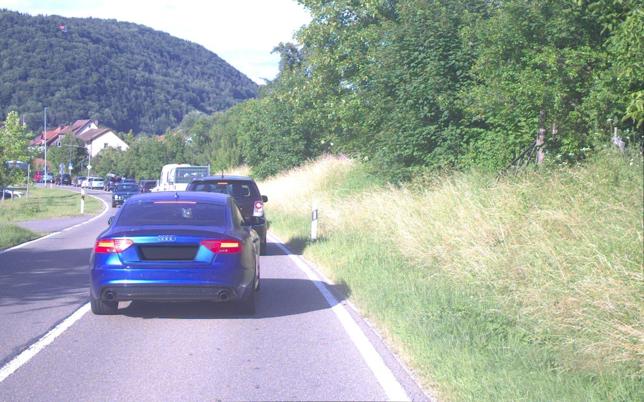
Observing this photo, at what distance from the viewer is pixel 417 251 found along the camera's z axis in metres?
18.0

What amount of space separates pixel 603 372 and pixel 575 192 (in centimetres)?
1222

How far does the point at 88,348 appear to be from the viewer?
10385 mm

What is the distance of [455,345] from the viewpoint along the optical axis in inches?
389

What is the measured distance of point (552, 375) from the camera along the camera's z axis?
842cm

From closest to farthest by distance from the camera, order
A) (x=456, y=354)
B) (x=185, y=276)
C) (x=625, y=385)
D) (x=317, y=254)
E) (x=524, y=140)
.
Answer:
(x=625, y=385)
(x=456, y=354)
(x=185, y=276)
(x=317, y=254)
(x=524, y=140)

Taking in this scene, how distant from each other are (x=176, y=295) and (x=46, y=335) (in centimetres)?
140

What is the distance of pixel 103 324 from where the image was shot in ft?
39.6

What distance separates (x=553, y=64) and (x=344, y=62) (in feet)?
57.9

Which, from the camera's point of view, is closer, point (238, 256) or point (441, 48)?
point (238, 256)

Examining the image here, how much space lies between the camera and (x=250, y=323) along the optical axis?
12320 millimetres

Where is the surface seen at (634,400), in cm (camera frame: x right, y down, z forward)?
(194, 125, 709)

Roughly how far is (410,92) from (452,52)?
1.83 m

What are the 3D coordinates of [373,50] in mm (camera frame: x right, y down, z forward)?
(1940, -5217, 41280)

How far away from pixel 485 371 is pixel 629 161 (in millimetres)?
11521

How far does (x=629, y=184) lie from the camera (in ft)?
62.1

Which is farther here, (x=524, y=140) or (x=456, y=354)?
(x=524, y=140)

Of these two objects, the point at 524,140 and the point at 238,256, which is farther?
the point at 524,140

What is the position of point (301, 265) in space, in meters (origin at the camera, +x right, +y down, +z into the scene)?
(-0.33, 1.22, 20.71)

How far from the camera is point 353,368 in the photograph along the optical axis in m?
9.44

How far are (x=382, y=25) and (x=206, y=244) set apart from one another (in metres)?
31.8

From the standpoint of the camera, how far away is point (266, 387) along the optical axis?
857 centimetres

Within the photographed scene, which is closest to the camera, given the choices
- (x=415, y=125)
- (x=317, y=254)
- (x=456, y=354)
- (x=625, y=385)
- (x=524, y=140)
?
(x=625, y=385)
